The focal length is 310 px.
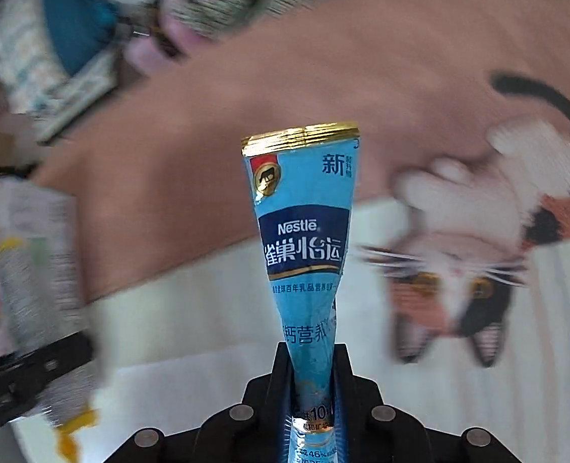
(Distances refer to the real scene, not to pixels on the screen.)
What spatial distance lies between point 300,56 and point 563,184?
263 millimetres

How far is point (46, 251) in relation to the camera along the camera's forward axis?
268 mm

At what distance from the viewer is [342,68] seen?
0.252m

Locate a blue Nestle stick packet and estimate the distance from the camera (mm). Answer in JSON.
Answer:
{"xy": [303, 244], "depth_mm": 96}

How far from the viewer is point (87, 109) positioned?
842mm

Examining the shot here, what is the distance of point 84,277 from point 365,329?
0.995 ft

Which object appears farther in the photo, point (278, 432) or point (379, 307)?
point (379, 307)

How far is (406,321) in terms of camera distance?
203 mm

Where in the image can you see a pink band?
(363, 62)

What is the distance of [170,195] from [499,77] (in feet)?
1.067

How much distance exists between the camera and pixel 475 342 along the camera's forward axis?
185 mm

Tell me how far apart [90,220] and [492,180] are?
1.308 ft

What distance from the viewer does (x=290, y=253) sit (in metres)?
0.096

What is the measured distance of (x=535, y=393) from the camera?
159 millimetres

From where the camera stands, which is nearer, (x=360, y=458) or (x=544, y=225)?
(x=360, y=458)

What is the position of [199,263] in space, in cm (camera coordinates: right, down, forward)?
(-7.3, 2.6, 25.7)

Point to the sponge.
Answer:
[36,294]

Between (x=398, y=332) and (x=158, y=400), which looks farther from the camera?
(x=158, y=400)

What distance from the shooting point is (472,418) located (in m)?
0.172

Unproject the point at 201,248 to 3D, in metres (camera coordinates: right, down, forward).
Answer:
(-0.071, 0.013, 0.259)
